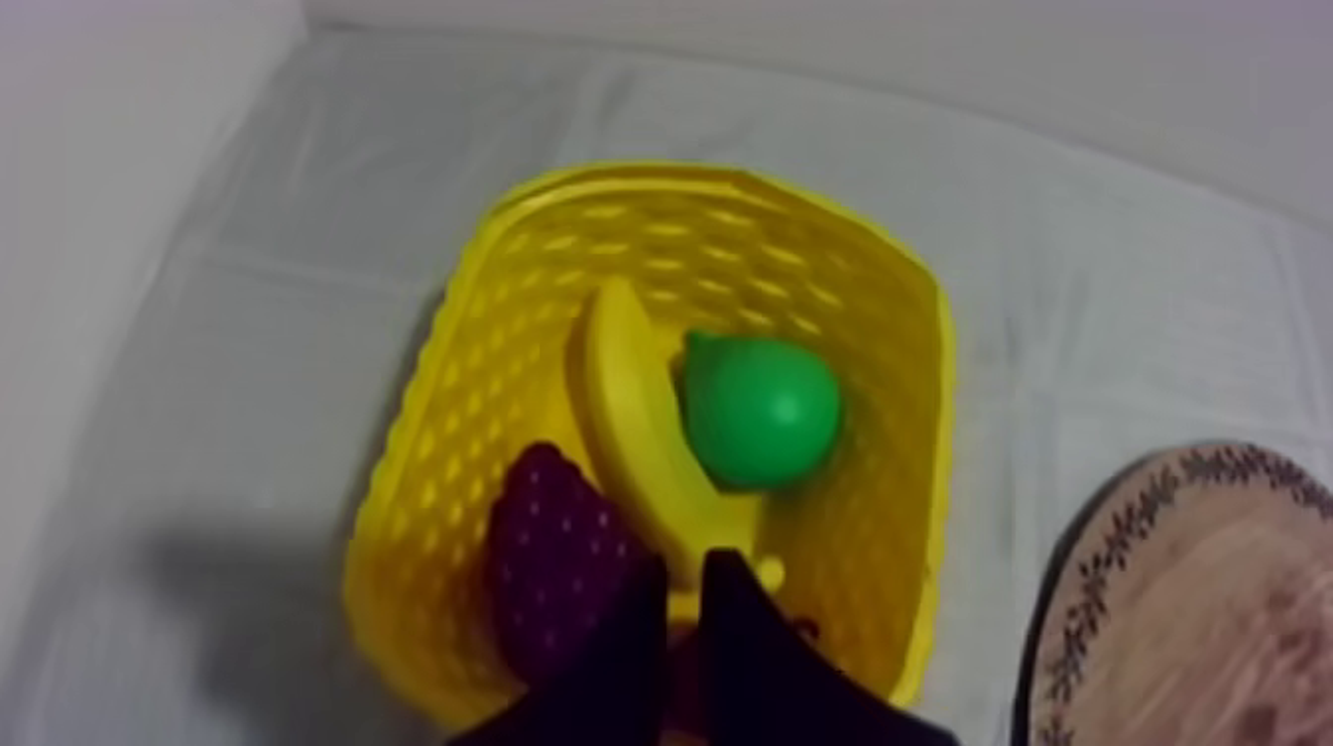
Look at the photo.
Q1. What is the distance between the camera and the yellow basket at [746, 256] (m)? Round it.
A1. Estimated at 0.36 m.

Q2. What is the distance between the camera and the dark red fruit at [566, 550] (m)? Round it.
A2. Estimated at 0.30 m.

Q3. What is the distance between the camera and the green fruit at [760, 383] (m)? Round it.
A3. Estimated at 0.34 m.

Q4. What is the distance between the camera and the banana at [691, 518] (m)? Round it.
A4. Estimated at 0.33 m.

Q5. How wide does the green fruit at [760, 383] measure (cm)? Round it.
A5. 7 cm, roughly.

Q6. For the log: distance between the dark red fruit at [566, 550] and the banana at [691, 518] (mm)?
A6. They're about 60 mm apart.

